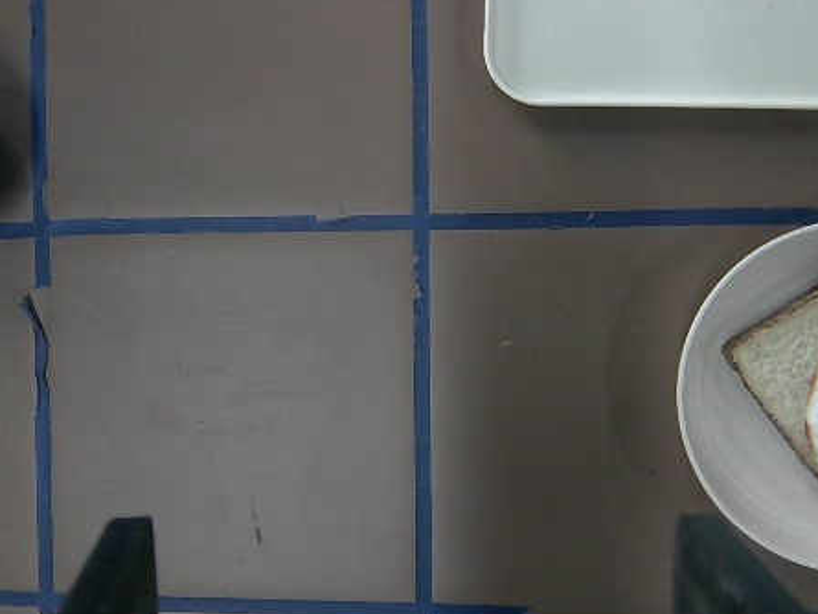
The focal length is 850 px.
Is the plate near 750,473 right or left of the gripper's fingertips from this viewpoint? Right.
Can you tell me whether moving the gripper 20 cm forward would leave its fingertips short of the plate near 750,473? Yes.
